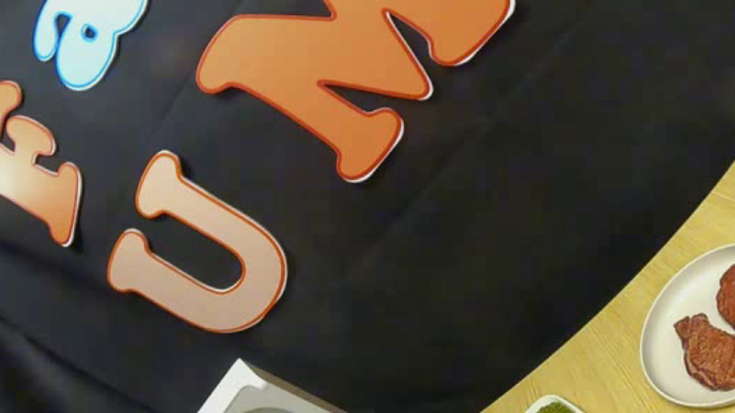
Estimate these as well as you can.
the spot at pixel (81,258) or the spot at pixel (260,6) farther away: the spot at pixel (81,258)
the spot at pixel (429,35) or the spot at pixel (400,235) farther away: the spot at pixel (400,235)
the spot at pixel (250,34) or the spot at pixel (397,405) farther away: the spot at pixel (397,405)
